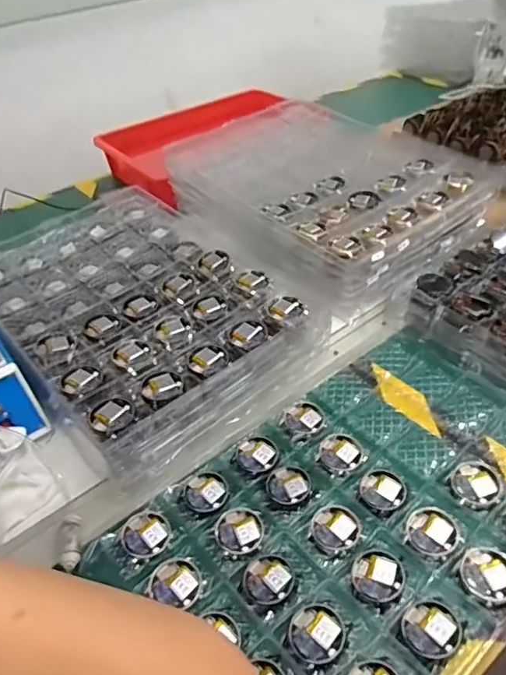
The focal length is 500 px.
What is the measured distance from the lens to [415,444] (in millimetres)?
524

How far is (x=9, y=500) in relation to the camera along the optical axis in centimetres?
48.9

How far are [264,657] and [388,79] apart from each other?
1582 mm

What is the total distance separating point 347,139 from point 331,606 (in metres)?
0.77

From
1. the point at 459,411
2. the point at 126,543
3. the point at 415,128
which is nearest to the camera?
the point at 126,543

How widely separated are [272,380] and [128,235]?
1.142 feet

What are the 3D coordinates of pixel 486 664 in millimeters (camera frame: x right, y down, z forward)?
(179, 250, 361)

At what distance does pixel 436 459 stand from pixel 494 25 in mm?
1207

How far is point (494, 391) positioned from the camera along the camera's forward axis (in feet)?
1.82

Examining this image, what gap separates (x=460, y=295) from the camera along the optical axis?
623 mm

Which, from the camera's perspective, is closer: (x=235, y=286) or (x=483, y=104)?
(x=235, y=286)

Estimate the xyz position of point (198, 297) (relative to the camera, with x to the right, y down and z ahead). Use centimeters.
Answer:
(-6.9, -4.9, 63.2)

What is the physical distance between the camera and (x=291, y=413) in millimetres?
561

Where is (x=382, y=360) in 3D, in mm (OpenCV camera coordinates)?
(161, 29, 617)

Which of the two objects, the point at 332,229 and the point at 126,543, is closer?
the point at 126,543

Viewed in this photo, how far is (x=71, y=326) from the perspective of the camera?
611mm

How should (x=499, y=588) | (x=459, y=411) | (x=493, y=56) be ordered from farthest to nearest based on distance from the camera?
(x=493, y=56) > (x=459, y=411) > (x=499, y=588)

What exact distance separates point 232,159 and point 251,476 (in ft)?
1.89

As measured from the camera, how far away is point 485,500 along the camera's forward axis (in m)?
0.46

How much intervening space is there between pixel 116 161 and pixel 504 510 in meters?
0.97

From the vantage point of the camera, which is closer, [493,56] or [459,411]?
[459,411]

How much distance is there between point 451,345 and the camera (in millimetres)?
603

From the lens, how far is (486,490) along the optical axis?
1.531 feet
